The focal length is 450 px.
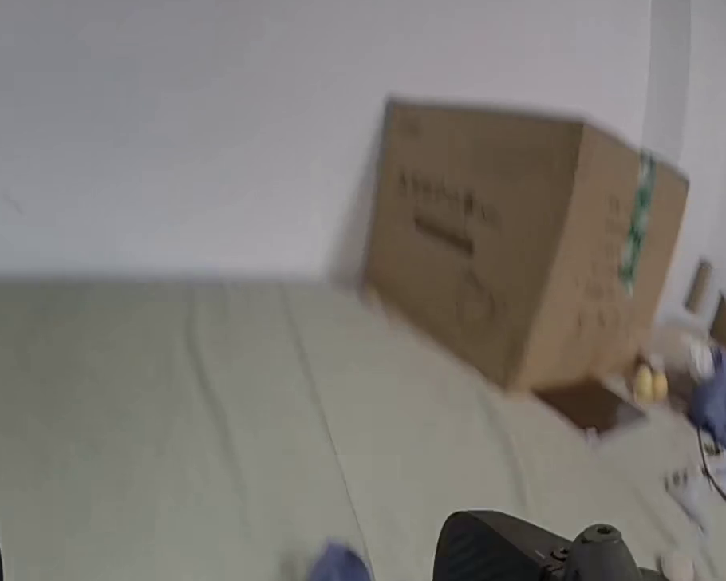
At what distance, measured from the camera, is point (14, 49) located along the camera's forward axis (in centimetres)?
66.2

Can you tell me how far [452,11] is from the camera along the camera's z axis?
3.806 feet

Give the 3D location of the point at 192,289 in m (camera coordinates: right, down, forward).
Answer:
(-0.388, -0.004, 0.984)

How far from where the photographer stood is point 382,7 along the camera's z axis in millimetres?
1057

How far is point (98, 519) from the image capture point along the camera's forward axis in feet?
1.184

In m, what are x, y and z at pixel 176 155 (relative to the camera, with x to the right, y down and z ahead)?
(-0.411, -0.317, 0.941)

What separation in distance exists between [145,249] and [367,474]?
755mm

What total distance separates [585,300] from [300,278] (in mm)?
720

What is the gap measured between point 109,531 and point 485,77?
4.735ft

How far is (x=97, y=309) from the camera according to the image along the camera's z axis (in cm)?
77.9

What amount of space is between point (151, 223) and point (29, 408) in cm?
59.5

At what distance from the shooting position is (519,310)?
82.7cm

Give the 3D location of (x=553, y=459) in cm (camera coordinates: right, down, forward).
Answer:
(31.6, 25.5, 66.4)

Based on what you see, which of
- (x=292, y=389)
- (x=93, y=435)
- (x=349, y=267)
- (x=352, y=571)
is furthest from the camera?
(x=349, y=267)

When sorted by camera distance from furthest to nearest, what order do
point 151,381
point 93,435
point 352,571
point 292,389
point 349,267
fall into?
point 349,267, point 292,389, point 151,381, point 93,435, point 352,571

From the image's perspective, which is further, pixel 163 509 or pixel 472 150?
pixel 472 150

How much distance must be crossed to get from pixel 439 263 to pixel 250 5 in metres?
0.729

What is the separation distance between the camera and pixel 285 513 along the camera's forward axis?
45.0cm

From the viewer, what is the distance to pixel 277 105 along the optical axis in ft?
3.349

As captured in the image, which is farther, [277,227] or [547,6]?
[547,6]

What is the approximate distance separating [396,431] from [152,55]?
0.894 m

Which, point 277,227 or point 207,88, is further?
point 277,227

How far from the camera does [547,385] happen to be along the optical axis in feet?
2.920
